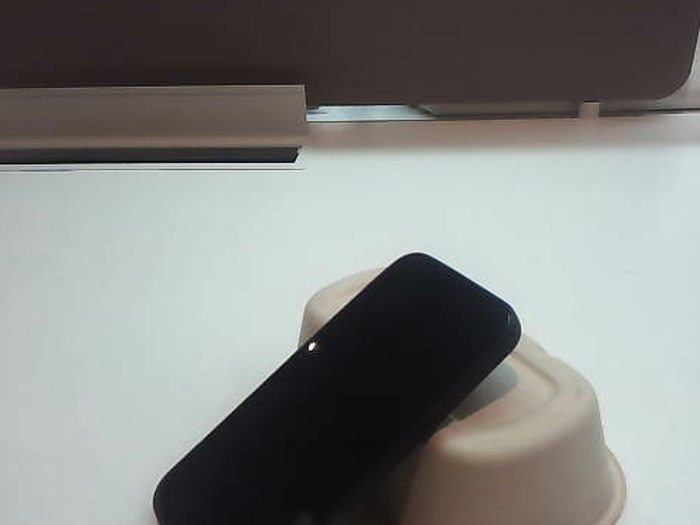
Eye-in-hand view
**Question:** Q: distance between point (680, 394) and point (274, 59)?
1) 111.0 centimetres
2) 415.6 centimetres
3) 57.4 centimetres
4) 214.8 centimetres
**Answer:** 3

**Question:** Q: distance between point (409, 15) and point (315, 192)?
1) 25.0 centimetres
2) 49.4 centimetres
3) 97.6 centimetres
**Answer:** 1

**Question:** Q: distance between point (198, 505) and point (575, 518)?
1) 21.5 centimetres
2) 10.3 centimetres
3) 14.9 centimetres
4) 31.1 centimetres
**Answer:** 3

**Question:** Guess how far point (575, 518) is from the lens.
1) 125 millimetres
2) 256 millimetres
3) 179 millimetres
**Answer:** 2

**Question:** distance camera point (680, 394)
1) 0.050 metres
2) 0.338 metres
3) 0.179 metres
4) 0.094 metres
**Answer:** 2

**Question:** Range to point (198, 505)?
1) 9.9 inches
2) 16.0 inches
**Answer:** 1

